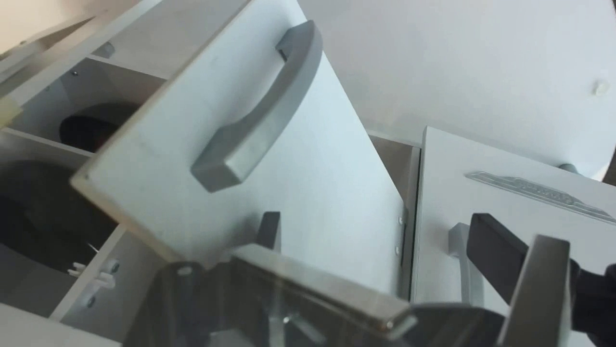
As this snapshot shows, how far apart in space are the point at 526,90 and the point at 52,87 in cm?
59.9

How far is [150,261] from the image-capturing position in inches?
14.30

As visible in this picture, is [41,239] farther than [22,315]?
Yes

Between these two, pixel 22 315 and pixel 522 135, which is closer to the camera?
pixel 22 315

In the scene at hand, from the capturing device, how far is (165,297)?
9.2 centimetres

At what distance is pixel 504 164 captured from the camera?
1.250ft

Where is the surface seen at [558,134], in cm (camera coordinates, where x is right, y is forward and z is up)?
(29.7, 42.1, 4.9)

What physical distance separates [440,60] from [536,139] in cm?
15.8

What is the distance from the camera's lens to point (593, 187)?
1.275 feet

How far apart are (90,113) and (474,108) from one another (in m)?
0.47

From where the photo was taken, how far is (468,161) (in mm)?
371

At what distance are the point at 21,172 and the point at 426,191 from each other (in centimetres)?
40.8

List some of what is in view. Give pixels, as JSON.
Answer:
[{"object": "ajar cupboard door", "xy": [332, 193]}]

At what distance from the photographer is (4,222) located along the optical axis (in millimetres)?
412

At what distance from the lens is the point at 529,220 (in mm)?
333

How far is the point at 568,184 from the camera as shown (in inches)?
15.01

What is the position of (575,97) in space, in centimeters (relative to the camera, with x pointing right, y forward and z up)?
(29.3, 39.0, 8.6)

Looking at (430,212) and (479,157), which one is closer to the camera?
(430,212)
